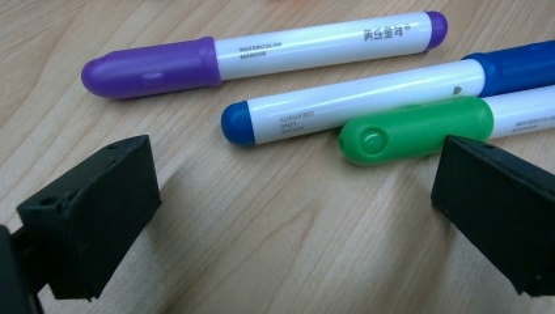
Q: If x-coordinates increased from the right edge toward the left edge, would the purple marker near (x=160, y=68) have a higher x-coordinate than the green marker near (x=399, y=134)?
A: yes
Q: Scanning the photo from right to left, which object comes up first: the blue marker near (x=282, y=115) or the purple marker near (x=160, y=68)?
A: the blue marker
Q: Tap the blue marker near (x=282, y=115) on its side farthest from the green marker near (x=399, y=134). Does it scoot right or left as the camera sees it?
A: right
